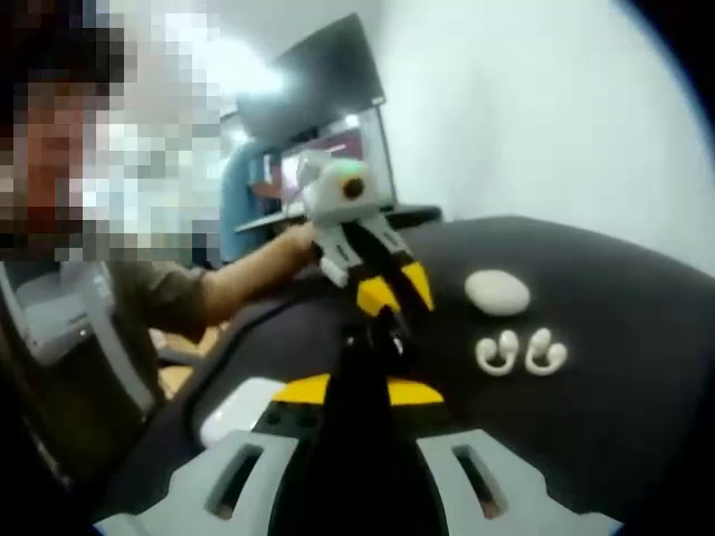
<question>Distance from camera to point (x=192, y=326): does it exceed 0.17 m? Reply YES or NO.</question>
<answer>YES</answer>
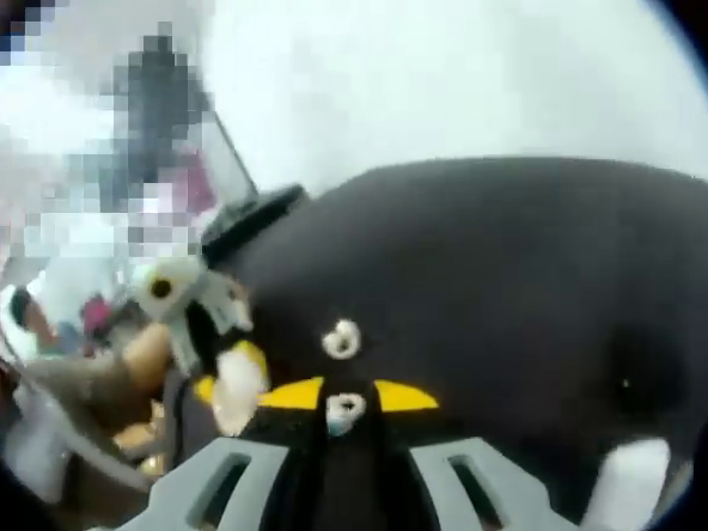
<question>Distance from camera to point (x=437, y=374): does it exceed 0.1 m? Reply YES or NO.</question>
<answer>YES</answer>
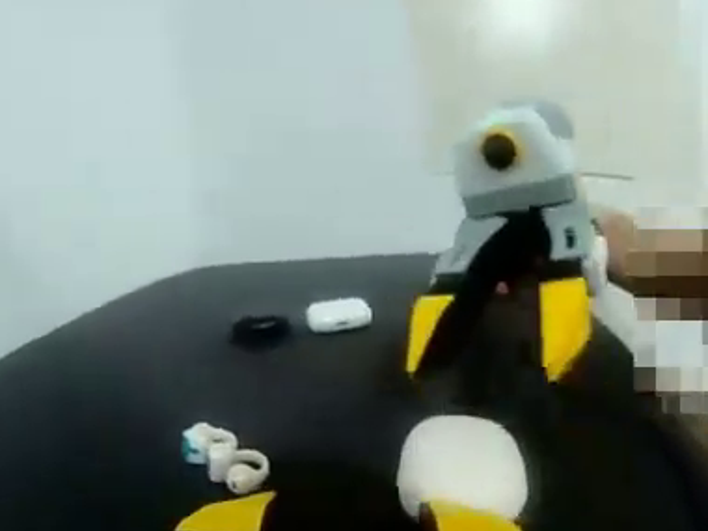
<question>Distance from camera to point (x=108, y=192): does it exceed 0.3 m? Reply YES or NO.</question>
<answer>YES</answer>
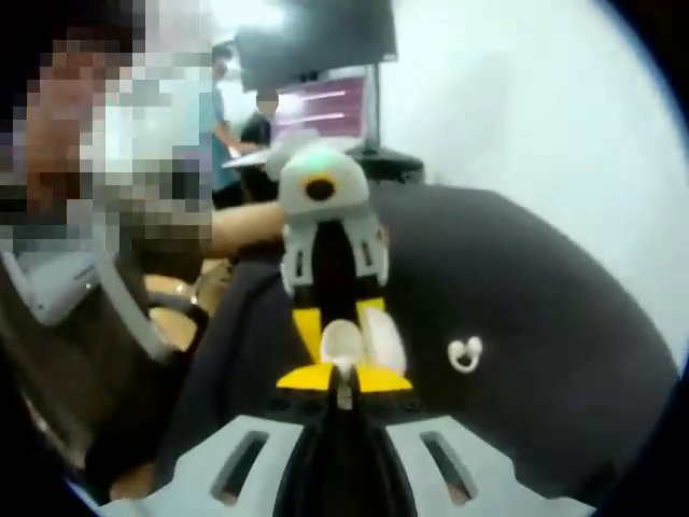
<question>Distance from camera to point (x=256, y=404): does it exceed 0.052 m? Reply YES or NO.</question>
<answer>YES</answer>
